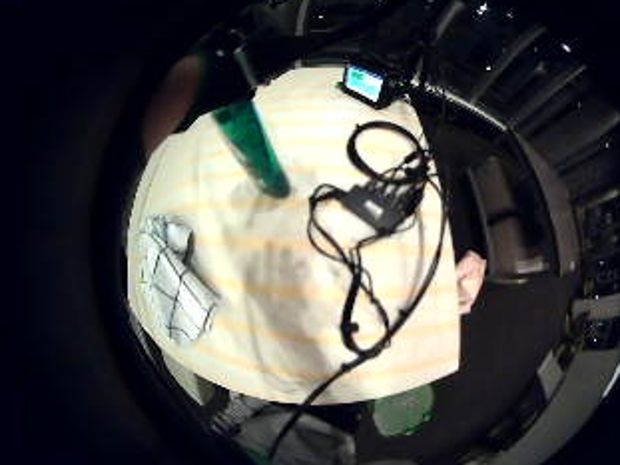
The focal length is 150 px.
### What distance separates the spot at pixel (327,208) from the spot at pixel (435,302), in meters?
Approximately 0.220 metres

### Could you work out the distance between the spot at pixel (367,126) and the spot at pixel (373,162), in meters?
Approximately 0.089 metres

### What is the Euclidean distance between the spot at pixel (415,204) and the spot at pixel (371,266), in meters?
Approximately 0.111 metres

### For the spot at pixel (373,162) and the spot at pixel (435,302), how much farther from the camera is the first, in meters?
Approximately 0.065 metres

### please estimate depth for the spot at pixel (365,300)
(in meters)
Approximately 0.184 metres

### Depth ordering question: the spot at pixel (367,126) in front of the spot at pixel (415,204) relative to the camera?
No

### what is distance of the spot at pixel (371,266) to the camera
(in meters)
Approximately 0.193 metres

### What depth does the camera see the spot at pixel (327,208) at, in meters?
Approximately 0.219 metres

